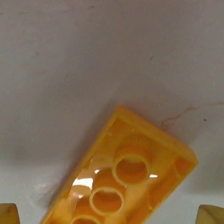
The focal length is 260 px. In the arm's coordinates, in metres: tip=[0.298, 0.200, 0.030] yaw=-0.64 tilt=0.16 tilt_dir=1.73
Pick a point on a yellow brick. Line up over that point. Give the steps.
Yellow brick: pixel (115, 187)
Spot straight below the gripper: (108, 213)
Offset right in the picture ≈ 0.002 m
Offset up in the picture ≈ 0.012 m
Picture right, in the arm's axes = (cos(yaw), sin(yaw)) = (cos(-0.64), sin(-0.64)) = (0.802, -0.597)
Picture up, in the arm's axes = (-sin(yaw), cos(yaw)) = (0.597, 0.802)
Move = offset right × picture right + offset up × picture up = 0.002 × (0.802, -0.597) + 0.012 × (0.597, 0.802) = (0.009, 0.008) m
New position = tip + move = (0.298, 0.200) + (0.009, 0.008) = (0.307, 0.208) m
Length of the move = √(0.009² + 0.008²) = 0.012 m
Lined up to begin with (within 0.02 m)? 0.012 < 0.02, so yes
